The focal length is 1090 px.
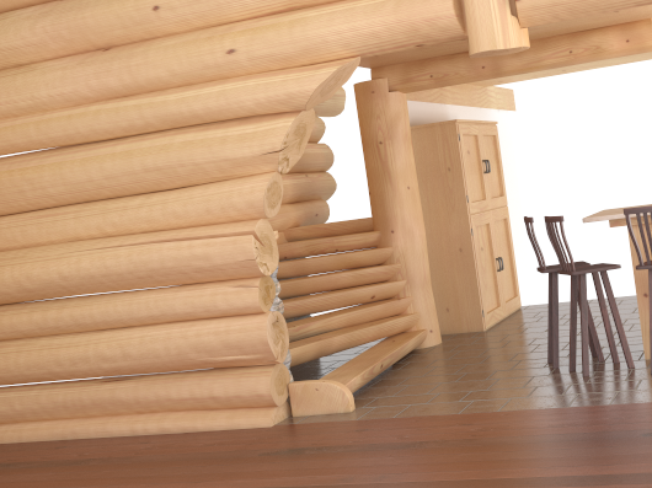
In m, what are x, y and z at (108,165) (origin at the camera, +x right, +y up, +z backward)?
(-1.78, 0.65, -9.09)

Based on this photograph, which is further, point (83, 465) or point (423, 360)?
point (423, 360)

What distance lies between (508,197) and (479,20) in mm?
8960

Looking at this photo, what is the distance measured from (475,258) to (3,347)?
5198 millimetres

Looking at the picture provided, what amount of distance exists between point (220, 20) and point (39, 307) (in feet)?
9.65

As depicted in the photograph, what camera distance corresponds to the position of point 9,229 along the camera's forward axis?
9.63 metres

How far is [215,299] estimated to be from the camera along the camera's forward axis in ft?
28.8

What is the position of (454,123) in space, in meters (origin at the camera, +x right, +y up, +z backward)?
(1.44, 1.35, -12.14)

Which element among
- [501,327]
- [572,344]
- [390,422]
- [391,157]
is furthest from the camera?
[501,327]

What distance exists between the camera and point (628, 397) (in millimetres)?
7768

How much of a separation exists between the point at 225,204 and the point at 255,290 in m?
0.73

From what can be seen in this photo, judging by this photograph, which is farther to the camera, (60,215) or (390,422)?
(60,215)

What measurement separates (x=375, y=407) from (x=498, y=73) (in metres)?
4.10

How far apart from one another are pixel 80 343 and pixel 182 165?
5.87ft

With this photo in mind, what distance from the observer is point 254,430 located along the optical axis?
28.2 ft

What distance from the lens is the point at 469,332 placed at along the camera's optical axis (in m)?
12.3

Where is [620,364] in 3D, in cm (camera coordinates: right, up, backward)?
(247, -101, -906)

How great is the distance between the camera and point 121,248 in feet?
29.6

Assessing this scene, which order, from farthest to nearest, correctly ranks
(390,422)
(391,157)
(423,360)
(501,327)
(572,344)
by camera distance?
(501,327)
(391,157)
(423,360)
(572,344)
(390,422)

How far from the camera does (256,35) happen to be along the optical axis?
842cm

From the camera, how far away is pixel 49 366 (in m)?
9.43

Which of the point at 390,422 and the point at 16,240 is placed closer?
the point at 390,422

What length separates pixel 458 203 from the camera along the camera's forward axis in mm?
12213
